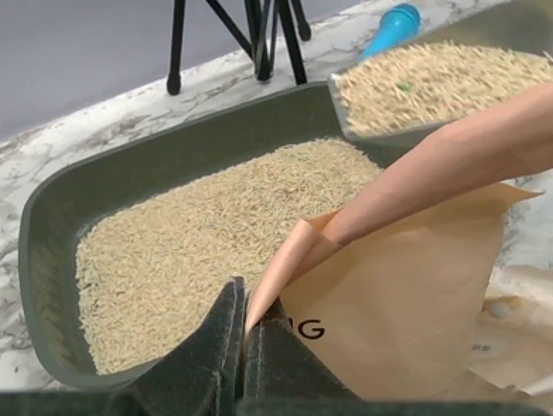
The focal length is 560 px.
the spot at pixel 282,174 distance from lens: 54.8 cm
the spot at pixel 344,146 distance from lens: 58.3 cm
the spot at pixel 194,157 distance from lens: 56.8 cm
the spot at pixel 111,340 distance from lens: 44.6 cm
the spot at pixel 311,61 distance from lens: 72.8 cm
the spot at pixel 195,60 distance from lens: 76.3 cm
